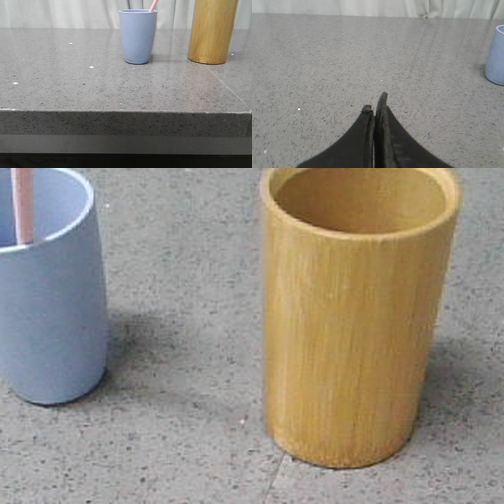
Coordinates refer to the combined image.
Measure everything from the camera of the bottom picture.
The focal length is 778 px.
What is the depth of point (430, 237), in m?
0.30
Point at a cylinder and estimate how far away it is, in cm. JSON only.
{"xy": [359, 302], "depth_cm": 31.5}
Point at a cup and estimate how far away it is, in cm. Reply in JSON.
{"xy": [24, 284], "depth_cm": 35.2}
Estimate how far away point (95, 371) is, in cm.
42.2
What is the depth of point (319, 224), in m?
0.37
